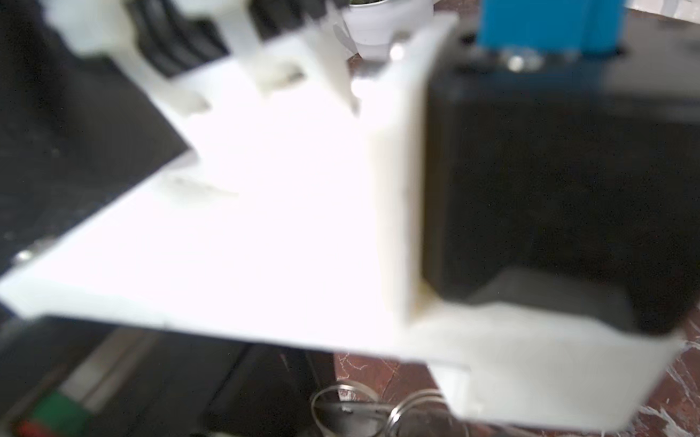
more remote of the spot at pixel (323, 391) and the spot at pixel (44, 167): spot at pixel (323, 391)
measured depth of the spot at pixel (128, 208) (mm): 65
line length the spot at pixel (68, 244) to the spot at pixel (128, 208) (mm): 9
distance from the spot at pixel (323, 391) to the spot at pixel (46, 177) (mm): 79
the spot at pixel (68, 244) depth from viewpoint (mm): 61
